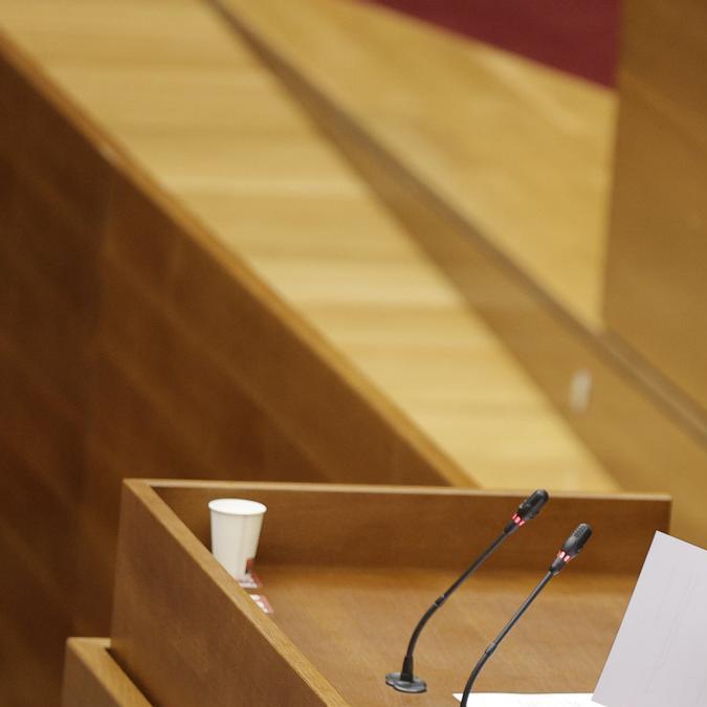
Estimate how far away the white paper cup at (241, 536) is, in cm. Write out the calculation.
Opposite edges: (238, 498), (238, 582)
Physical span across the view ≈ 9.2 cm
Span in pixels = 582 − 498 = 84 px
Focal length ≈ 10420 px
Distance from the camera = focal length × physical span ÷ span in pixels = 10420 × 9.2 ÷ 84 = 1141.2 cm
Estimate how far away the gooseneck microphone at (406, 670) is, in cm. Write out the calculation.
Opposite edges: (533, 491), (402, 693)
Physical span across the view ≈ 25.6 cm
Span in pixels = √((533 − 402)² + (693 − 491)²) = 241 px
Distance from the camera = focal length × physical span ÷ span in pixels = 10420 × 25.6 ÷ 241 = 1106.9 cm
